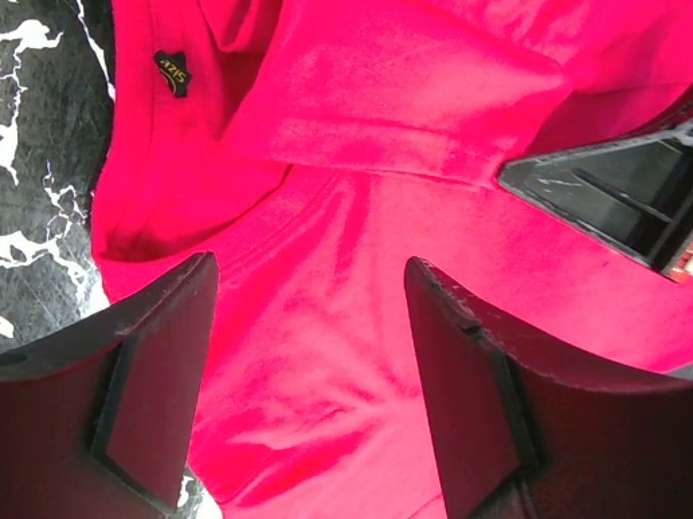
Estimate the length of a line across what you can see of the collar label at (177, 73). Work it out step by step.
Physical size ~ 1.5 cm
Opposite edges: (167, 53), (187, 92)
Apparent size = sqrt((187 - 167)**2 + (92 - 53)**2) = 44 px
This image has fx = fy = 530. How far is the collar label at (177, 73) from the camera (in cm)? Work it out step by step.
Distance from the camera = focal length * physical size / apparent size = 530 * 1.5 / 44 = 18.1 cm
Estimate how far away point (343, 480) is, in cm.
30.3
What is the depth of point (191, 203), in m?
0.213
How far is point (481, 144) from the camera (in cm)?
26.1
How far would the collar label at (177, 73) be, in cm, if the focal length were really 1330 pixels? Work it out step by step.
Distance from the camera = focal length * physical size / apparent size = 1330 * 1.5 / 44 = 45.3 cm
